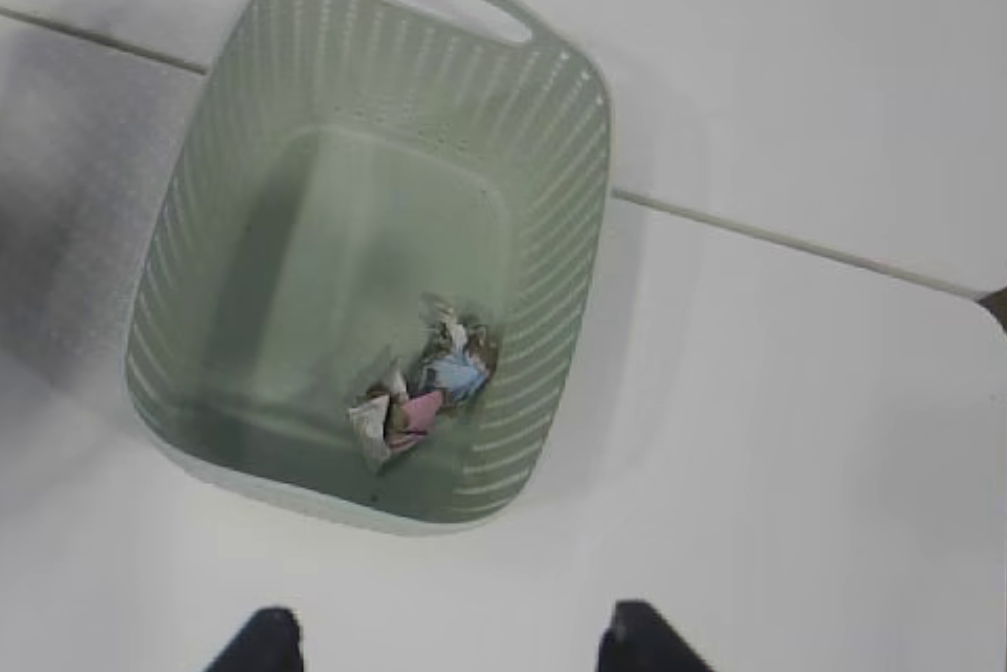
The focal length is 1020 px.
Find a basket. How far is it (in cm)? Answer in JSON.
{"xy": [371, 250], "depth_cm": 46.7}
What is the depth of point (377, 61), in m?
0.447
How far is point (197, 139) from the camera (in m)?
0.381
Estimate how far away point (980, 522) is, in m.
0.494
